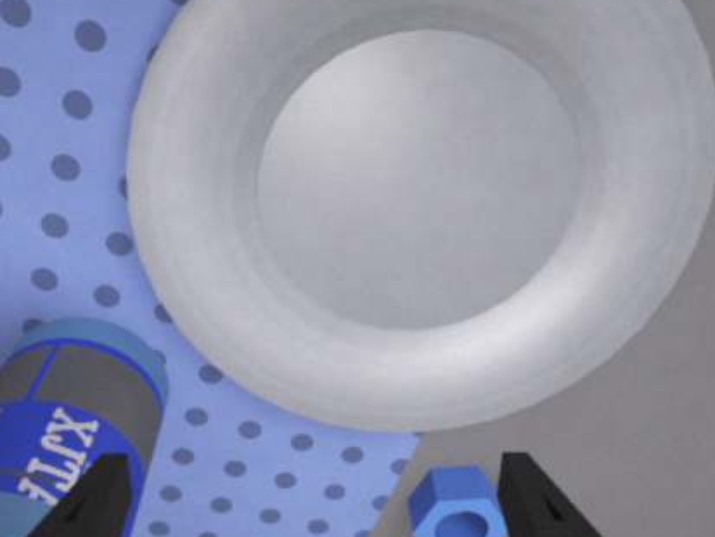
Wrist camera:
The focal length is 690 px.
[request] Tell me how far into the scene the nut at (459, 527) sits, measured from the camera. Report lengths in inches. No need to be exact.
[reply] 13 in or so.
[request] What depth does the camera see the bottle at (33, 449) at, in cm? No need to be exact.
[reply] About 21 cm from the camera.
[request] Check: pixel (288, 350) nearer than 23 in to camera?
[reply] yes
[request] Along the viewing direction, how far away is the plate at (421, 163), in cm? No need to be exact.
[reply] Looks like 25 cm.
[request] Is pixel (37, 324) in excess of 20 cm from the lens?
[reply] yes
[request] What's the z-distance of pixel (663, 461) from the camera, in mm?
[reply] About 335 mm from the camera.
